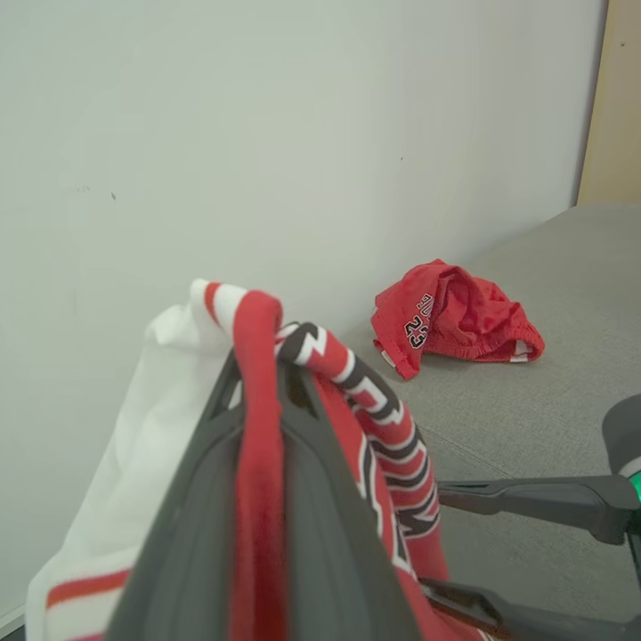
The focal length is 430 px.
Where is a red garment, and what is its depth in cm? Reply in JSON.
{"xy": [445, 314], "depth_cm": 53.0}
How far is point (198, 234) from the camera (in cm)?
63.0
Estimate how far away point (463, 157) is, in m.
0.969
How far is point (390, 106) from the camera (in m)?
0.779
